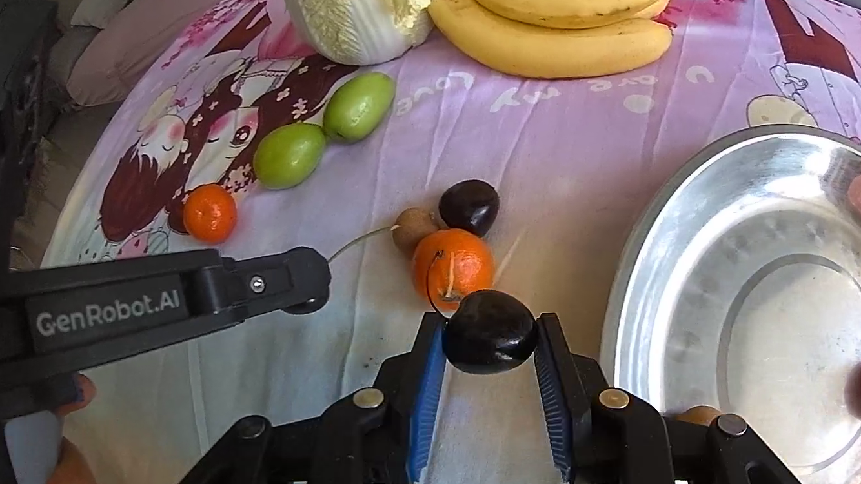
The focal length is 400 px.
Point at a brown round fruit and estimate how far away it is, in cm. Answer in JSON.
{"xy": [413, 226], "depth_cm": 19.4}
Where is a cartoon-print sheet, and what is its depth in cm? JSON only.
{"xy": [543, 125], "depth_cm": 23.0}
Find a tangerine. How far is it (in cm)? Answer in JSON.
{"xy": [454, 268], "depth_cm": 17.0}
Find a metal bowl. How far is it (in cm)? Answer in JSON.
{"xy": [768, 293], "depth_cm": 16.1}
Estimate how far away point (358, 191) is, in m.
0.232
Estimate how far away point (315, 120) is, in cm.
27.3
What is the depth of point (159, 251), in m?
0.246
